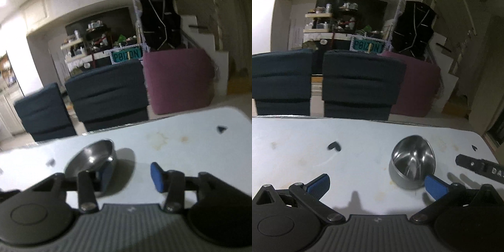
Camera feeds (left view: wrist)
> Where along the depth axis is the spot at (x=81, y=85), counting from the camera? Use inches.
25.4 inches.
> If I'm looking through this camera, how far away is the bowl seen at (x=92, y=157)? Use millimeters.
256 millimeters.
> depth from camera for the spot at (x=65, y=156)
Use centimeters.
33.5 centimeters.
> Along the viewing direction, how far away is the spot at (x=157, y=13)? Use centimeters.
118.2 centimeters.
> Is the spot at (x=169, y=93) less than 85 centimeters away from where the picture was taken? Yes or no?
No.
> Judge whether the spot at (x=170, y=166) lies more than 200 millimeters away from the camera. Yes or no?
Yes.
